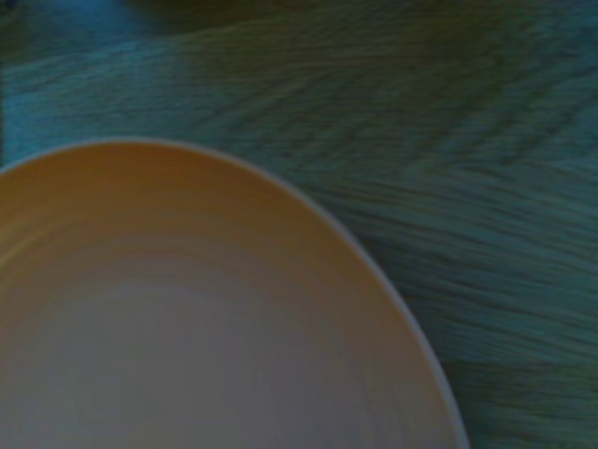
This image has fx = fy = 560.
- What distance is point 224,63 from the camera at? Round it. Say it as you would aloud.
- Eighteen centimetres.
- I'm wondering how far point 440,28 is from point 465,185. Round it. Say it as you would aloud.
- Five centimetres.
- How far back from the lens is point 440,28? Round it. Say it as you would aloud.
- Sixteen centimetres.
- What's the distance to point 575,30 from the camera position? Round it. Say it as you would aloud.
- Fifteen centimetres.
